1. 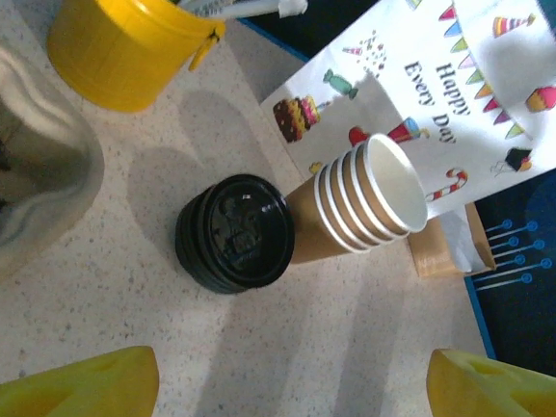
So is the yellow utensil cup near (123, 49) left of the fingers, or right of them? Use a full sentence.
To line up with the yellow utensil cup near (123, 49), the gripper must shift left.

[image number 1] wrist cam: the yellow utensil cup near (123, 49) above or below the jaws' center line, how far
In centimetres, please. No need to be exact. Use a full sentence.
From the hand camera's perspective, the yellow utensil cup near (123, 49) is offset from the gripper centerline by 7 centimetres up.

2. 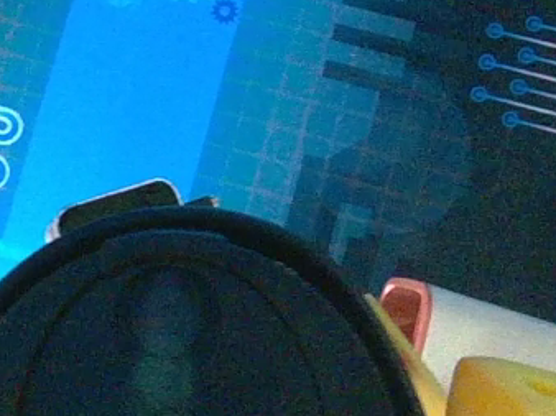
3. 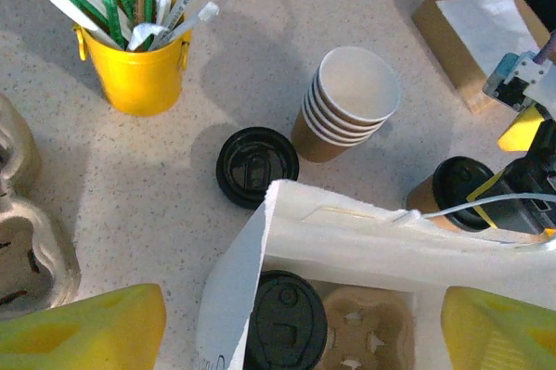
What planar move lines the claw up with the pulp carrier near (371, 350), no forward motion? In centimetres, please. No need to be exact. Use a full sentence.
To face the pulp carrier near (371, 350) head-on, the hand should translate 8 centimetres to the right and 28 centimetres down.

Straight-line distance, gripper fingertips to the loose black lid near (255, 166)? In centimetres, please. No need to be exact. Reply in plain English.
Distance from the fingertips to the loose black lid near (255, 166): 33 centimetres.

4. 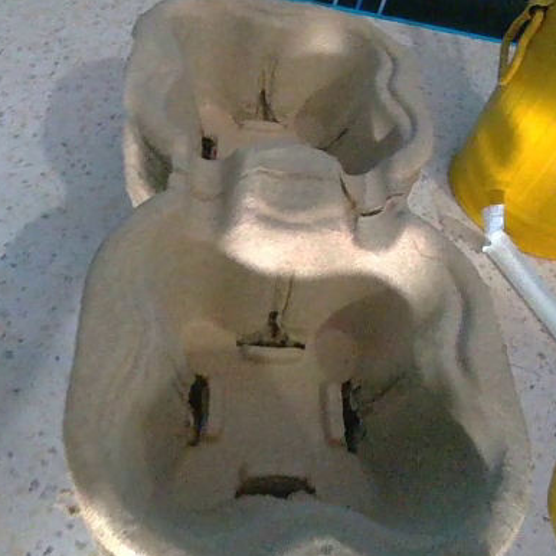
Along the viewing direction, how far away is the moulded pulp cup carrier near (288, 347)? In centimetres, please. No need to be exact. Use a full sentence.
Seen from the camera, the moulded pulp cup carrier near (288, 347) lies at a depth of 18 centimetres.

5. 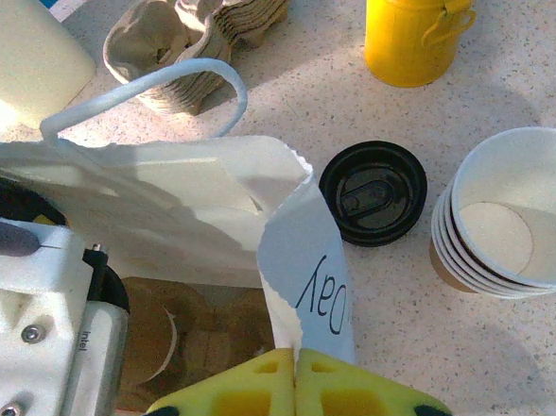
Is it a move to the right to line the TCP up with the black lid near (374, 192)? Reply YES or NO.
YES

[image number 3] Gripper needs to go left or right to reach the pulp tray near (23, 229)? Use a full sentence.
Horizontally, the pulp tray near (23, 229) is offset from the gripper to the left.

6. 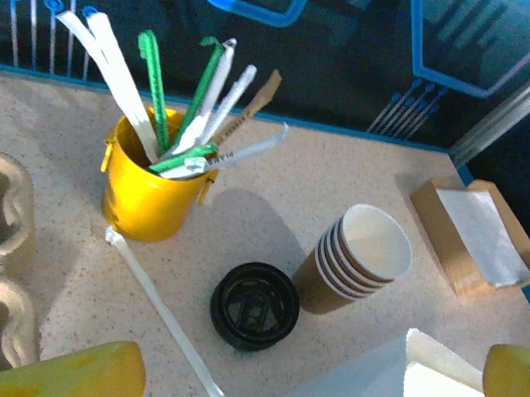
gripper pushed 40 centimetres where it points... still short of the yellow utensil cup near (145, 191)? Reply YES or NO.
NO

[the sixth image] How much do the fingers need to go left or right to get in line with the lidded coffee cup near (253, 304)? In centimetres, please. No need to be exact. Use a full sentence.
The lateral move that lines the hand up with the lidded coffee cup near (253, 304) is 6 centimetres to the left.

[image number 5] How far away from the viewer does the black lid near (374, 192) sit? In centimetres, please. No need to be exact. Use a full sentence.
The range from the camera to the black lid near (374, 192) is 33 centimetres.

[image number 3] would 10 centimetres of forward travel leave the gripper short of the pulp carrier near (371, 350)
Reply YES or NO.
YES

